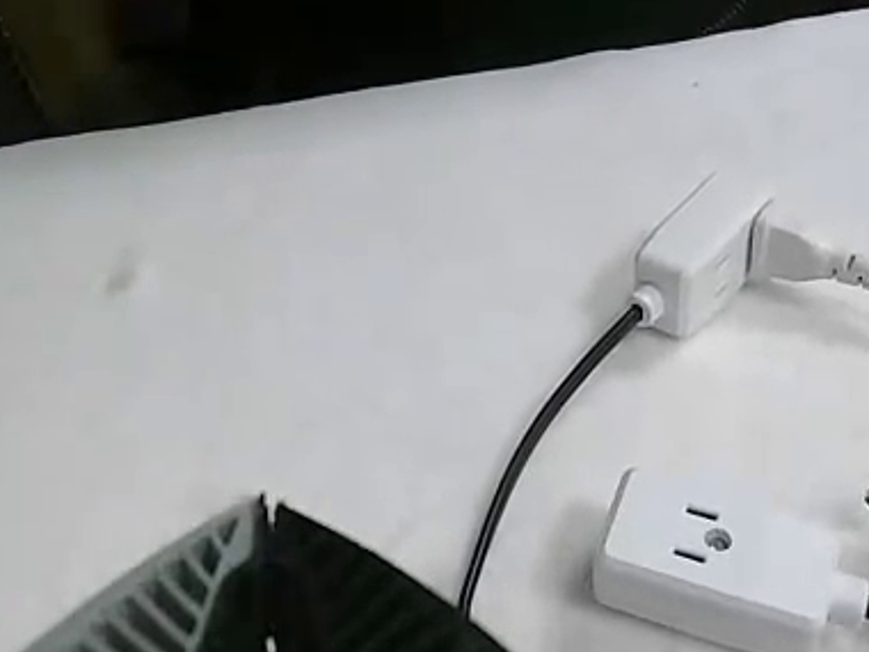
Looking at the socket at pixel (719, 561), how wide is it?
approx. 1.3 inches
